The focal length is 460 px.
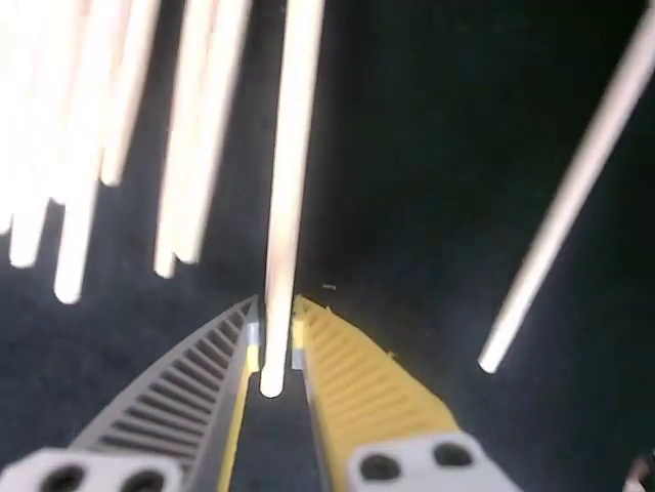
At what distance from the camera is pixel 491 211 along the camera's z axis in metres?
0.133

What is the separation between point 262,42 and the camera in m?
0.112

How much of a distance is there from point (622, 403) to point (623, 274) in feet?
0.184

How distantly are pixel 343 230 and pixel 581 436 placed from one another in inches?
4.92

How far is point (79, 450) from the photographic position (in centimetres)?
7.5

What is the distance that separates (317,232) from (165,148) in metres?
0.047

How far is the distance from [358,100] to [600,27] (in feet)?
0.198

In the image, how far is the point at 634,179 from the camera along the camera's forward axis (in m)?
0.130

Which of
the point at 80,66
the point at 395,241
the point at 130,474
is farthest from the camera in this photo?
the point at 395,241

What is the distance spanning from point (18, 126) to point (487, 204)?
0.127m

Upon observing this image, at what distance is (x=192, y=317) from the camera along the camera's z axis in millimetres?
145

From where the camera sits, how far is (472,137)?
123mm

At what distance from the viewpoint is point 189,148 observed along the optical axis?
12.3 centimetres

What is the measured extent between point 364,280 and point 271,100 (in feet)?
0.194

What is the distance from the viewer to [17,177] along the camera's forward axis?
12.6cm

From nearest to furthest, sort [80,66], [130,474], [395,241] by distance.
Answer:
[130,474] → [80,66] → [395,241]

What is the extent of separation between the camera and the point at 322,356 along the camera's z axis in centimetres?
10.7

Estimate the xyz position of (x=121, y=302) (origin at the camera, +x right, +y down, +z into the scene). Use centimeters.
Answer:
(-6.0, 1.9, 14.3)

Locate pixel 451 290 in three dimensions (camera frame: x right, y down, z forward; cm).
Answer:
(4.2, 1.6, 14.4)

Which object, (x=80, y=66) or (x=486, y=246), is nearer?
(x=80, y=66)

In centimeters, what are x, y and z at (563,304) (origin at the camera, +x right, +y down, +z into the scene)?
(7.8, 2.0, 14.8)

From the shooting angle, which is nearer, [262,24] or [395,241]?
[262,24]
